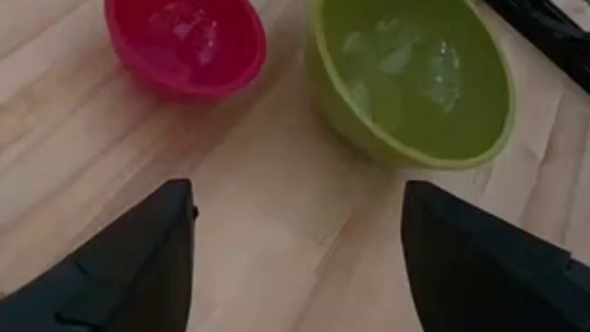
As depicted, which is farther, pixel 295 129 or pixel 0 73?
pixel 295 129

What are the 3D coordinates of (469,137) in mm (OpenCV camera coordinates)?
(136, -23, 491)

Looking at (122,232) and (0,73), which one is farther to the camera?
(0,73)

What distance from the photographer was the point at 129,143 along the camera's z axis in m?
0.406

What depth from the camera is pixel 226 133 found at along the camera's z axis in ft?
1.481

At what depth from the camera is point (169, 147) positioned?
421mm

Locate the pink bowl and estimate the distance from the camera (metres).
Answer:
(186, 25), 0.461 metres

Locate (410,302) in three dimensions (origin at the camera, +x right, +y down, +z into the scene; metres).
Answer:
(0.084, 0.099, 0.470)

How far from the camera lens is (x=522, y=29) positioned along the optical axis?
0.747 meters

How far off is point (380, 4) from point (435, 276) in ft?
1.541

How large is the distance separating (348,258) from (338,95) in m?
0.120

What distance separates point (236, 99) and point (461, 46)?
20.8cm

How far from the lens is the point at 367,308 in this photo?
0.447 meters

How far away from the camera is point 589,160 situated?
0.689 meters

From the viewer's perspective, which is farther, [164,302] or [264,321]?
[264,321]

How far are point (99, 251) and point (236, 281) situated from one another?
13.13 inches

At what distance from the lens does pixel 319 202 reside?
468 mm

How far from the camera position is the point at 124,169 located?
15.57 inches
